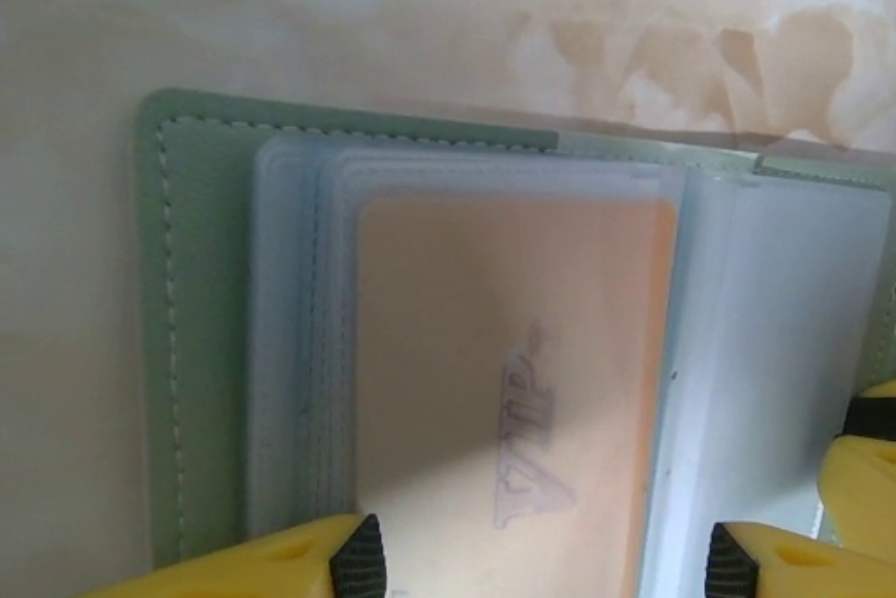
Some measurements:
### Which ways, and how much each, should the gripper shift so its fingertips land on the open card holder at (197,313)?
Left by 4.4 centimetres, up by 3.3 centimetres, forward by 0.7 centimetres

